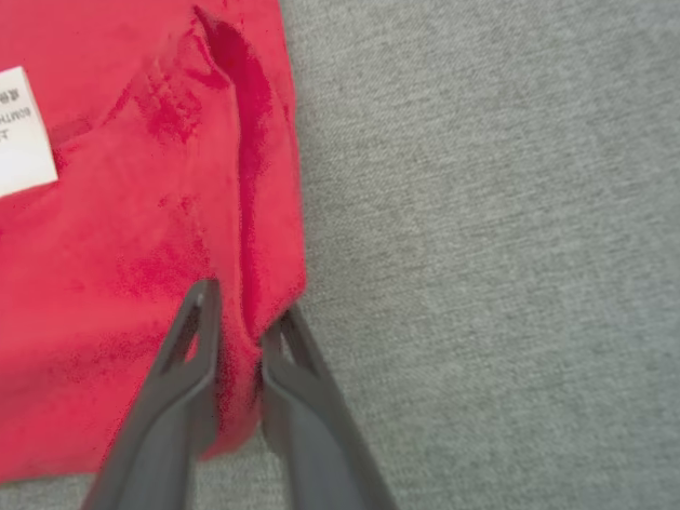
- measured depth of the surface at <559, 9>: 15.3 centimetres.
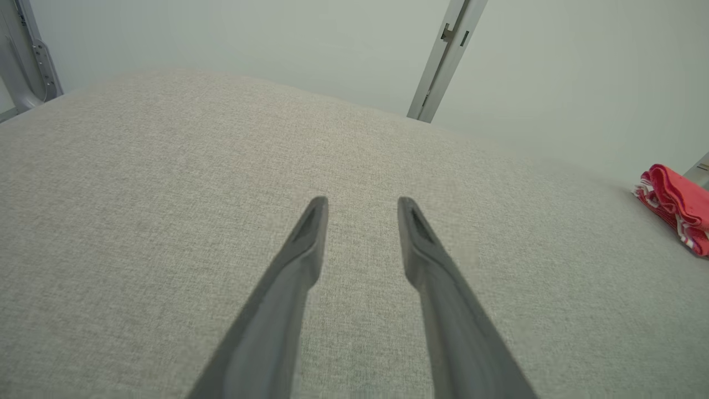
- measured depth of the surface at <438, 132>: 43.3 centimetres.
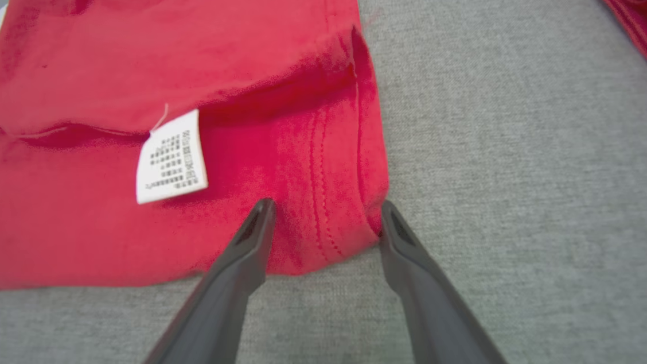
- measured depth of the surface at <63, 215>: 12.4 centimetres.
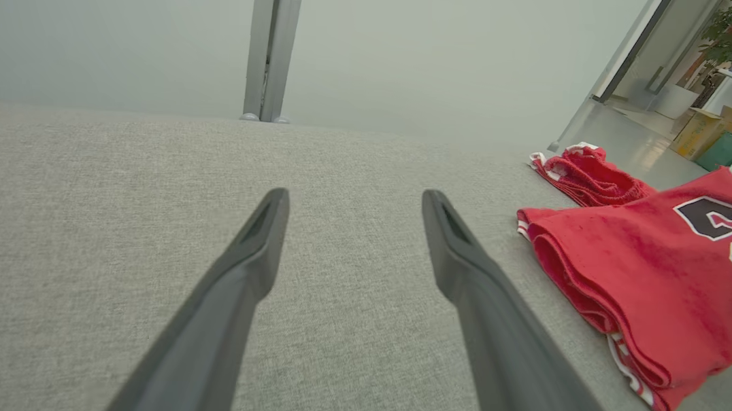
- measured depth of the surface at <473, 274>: 7.7 centimetres.
